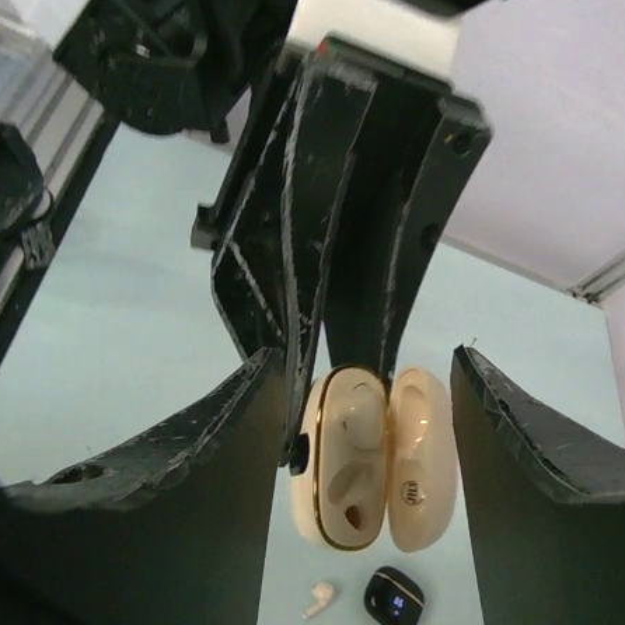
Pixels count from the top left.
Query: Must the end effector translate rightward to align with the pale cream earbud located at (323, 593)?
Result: no
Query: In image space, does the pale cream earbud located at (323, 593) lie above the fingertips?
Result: no
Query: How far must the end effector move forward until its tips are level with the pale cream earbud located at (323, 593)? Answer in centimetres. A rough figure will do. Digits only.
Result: 4
